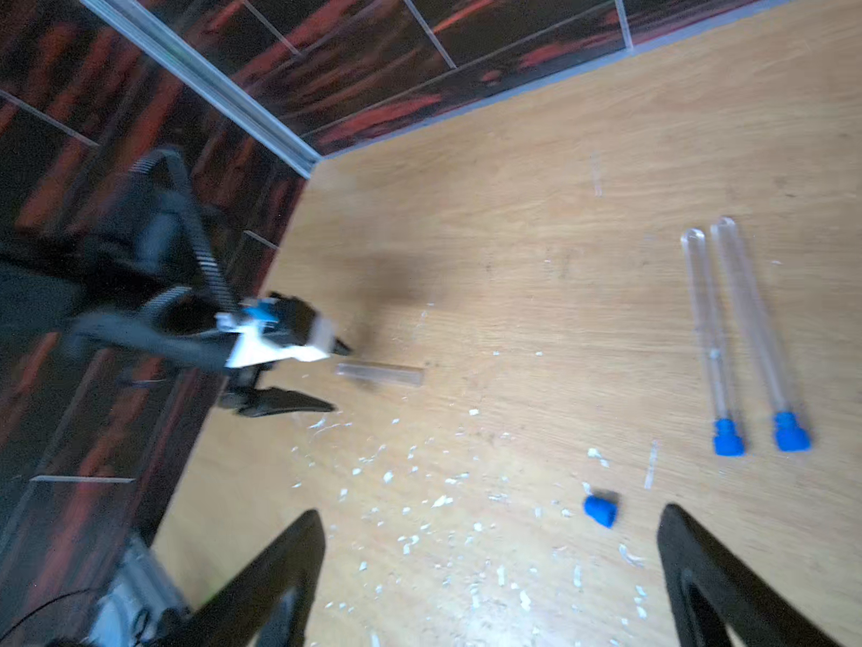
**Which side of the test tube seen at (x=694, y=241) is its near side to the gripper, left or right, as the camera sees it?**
Left

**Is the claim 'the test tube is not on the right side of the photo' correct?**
No

